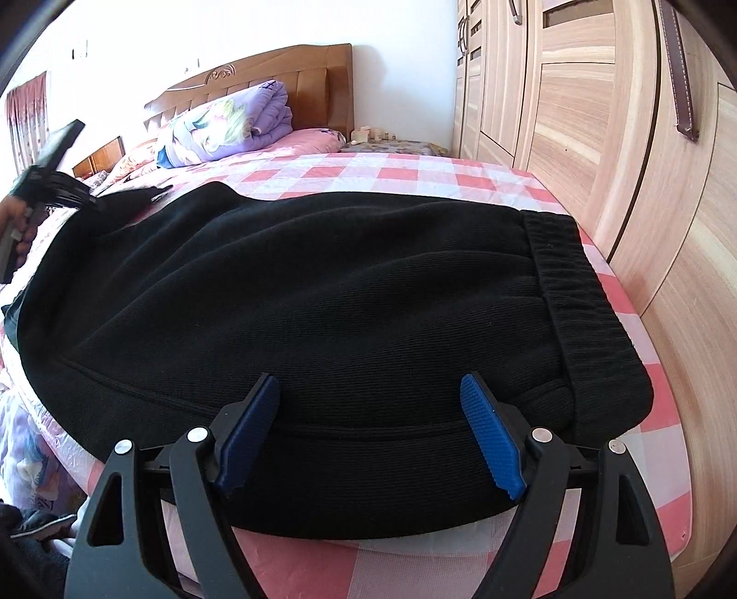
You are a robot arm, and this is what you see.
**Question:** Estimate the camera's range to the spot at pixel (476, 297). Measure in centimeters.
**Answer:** 14.0 centimeters

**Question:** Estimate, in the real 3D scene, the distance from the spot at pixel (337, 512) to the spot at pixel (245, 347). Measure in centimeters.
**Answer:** 8.9 centimeters

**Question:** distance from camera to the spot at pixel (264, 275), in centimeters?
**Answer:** 16.0 centimeters

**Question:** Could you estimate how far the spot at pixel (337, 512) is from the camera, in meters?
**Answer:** 0.083 meters

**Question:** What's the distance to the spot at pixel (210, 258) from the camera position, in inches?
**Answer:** 6.5 inches

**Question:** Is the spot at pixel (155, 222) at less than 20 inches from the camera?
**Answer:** Yes

